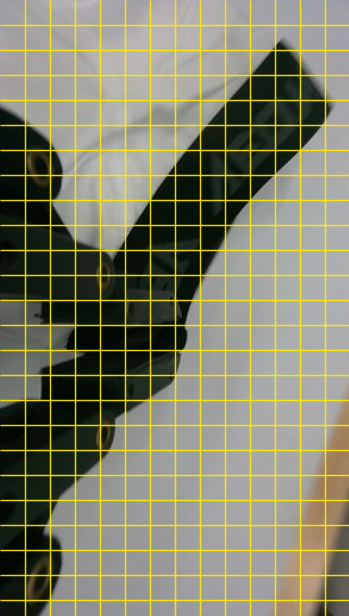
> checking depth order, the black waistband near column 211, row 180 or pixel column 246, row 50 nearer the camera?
Closer: the black waistband near column 211, row 180
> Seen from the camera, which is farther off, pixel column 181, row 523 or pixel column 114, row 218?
Pixel column 181, row 523 is further.
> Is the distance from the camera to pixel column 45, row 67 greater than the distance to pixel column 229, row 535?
no
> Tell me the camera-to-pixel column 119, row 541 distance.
Estimated at 0.144 meters.
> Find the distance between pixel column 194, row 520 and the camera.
I'd estimate 0.166 meters.
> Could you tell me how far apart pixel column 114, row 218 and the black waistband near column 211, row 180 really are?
About 0.045 meters apart.
